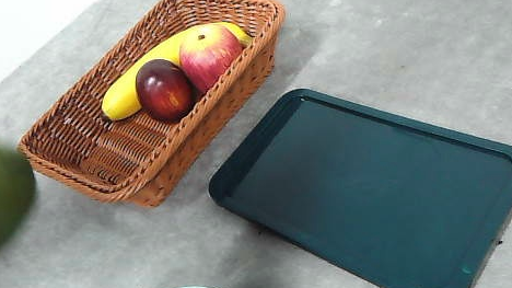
Operator: To drag a cursor across this photo from the banana to the red-orange fruit at (209, 54), which way would you move the mouse, left or right?
Robot: right
Operator: Suppose the image is cut down the middle and the two halves trade places. Would the dark maroon fruit at (164, 90) then sit in the left-hand half?
Robot: no
Operator: If you walked around to the far side and faced the camera, would the red-orange fruit at (209, 54) be on your right or left relative to the banana?
Robot: left
Operator: Which way should the camera pan to push the wicker basket at (95, 159) out of the frame as quickly as possible: right or left?
Robot: right
